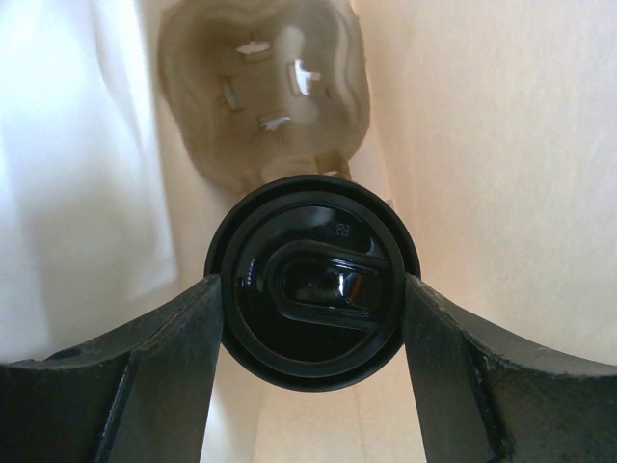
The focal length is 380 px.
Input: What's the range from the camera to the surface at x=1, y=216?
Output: ~20 centimeters
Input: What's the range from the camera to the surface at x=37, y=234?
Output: ~21 centimeters
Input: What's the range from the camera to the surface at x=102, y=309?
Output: ~24 centimeters
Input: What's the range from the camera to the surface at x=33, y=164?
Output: ~20 centimeters
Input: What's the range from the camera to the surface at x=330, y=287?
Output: ~15 centimeters
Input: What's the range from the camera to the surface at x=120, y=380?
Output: ~7 centimeters
